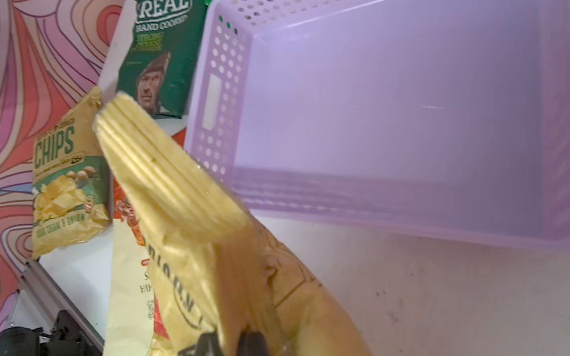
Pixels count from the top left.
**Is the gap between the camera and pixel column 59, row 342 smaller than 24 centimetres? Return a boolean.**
false

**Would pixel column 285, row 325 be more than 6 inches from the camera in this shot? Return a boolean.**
false

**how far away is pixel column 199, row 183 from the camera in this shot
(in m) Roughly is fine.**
about 0.10 metres

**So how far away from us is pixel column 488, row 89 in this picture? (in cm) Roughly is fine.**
about 32 centimetres

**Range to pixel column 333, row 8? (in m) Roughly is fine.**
about 0.41 metres

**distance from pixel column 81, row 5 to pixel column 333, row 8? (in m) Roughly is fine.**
about 0.60 metres

